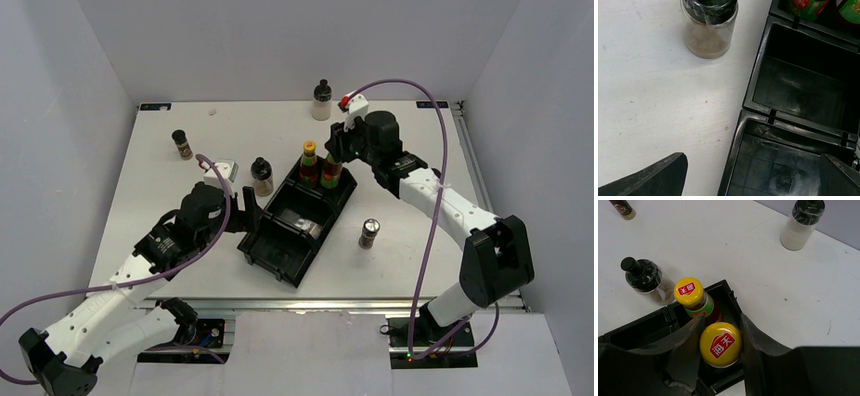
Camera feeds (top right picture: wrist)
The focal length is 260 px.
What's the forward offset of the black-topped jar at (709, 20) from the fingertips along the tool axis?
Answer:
18.0 cm
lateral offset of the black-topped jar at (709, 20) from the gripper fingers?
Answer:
Left 5.1 cm
